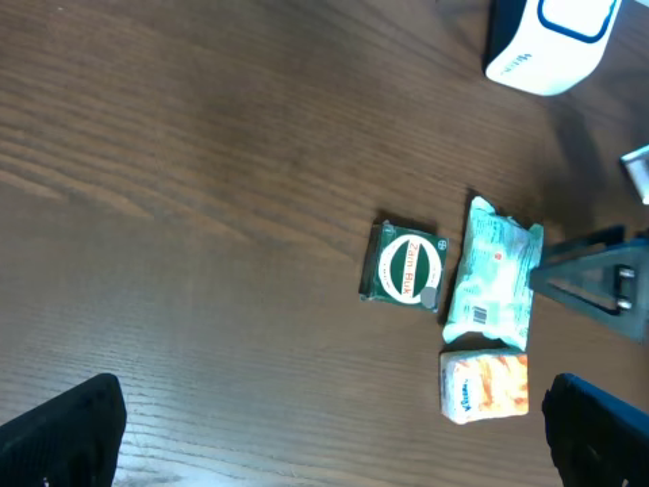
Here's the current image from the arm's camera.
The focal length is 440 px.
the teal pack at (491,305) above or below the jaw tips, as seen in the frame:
above
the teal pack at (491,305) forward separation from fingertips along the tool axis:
24 centimeters
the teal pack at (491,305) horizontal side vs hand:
right
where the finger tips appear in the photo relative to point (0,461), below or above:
above
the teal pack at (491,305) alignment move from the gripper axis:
14 centimeters to the right, 14 centimeters down
